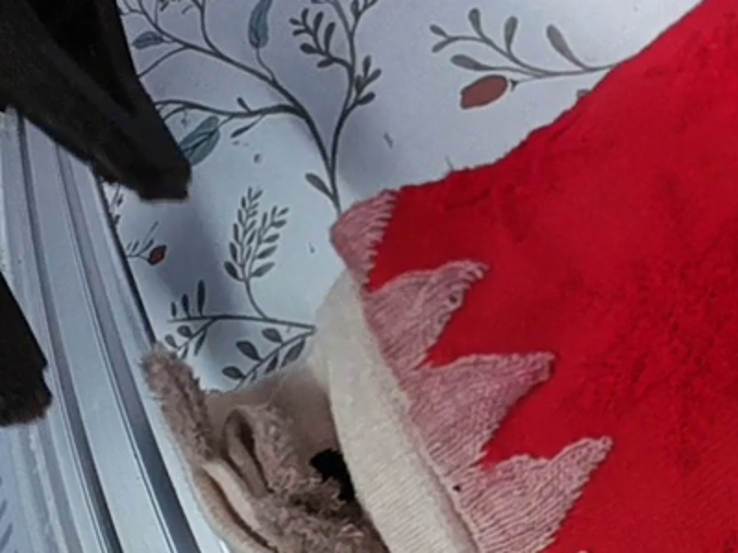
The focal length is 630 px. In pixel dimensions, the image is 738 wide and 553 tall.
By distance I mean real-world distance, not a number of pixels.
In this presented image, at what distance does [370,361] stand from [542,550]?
0.110 ft

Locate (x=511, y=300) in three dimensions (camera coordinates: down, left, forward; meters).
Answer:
(0.003, -0.018, 0.078)

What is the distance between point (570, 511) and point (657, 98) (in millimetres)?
58

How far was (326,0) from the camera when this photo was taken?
0.525ft

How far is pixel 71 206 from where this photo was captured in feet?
0.738

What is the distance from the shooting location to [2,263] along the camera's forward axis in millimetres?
254

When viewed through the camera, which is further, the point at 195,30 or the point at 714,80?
the point at 195,30

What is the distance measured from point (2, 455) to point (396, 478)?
0.198m

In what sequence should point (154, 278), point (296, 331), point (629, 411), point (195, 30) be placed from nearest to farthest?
point (629, 411) → point (296, 331) → point (154, 278) → point (195, 30)

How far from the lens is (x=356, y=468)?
0.274ft

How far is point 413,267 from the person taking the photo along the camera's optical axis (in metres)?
0.084

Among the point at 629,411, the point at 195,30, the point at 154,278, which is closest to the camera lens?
the point at 629,411

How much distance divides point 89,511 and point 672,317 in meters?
0.164

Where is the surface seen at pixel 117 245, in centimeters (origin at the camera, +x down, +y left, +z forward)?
(-1.0, 8.1, 19.2)

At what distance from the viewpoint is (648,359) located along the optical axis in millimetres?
69

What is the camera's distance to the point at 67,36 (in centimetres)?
11.8

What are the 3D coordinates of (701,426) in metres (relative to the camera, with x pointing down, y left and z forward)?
(0.017, -0.038, 0.064)

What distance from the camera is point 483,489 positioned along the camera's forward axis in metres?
0.072

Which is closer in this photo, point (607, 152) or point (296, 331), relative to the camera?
point (607, 152)

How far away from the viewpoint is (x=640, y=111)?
8.2 cm

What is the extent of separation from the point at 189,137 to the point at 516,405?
0.466 ft

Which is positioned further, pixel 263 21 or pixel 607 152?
pixel 263 21
